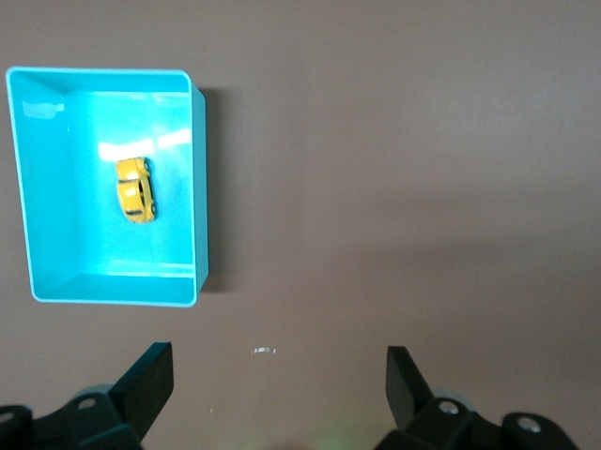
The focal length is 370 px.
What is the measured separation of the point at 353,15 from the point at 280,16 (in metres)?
0.110

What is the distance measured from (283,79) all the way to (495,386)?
649 mm

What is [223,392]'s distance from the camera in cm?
65.9

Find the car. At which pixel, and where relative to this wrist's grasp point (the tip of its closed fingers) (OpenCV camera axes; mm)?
(136, 188), offset (-247, -124, 395)

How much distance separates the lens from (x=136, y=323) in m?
0.635

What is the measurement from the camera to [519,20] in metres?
0.542

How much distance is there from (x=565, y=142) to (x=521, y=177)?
3.38 inches

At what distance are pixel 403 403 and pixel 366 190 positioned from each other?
486 millimetres

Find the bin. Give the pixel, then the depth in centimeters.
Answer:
(200, 187), 54.3 centimeters

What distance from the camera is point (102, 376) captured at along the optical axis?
2.145 feet

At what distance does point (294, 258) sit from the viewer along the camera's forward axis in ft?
2.006

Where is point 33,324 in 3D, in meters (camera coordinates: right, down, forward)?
(-0.476, 0.169, 0.636)

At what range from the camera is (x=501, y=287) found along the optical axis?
61.9 centimetres

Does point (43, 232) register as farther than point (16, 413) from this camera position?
Yes

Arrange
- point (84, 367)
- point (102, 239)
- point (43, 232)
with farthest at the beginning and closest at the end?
point (84, 367), point (102, 239), point (43, 232)

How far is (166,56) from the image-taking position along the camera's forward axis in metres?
0.554

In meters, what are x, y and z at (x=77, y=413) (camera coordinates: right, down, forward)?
(-0.063, 0.051, 0.100)

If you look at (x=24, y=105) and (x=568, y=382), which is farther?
(x=568, y=382)

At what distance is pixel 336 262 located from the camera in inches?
24.12
